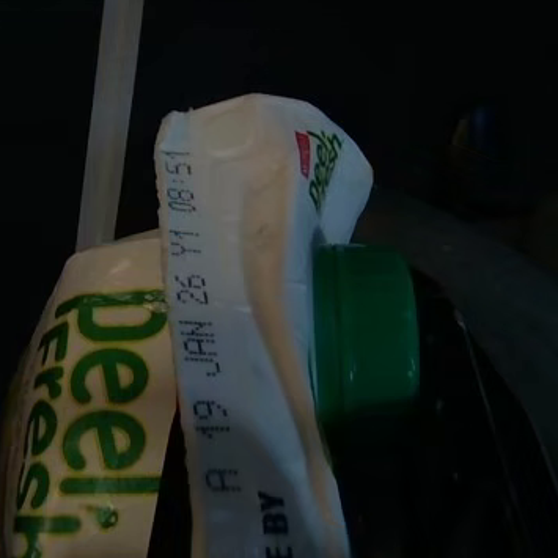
For a two-finger grasp, how wide is the green cap? Tell me briefly.
Just about 1.2cm.
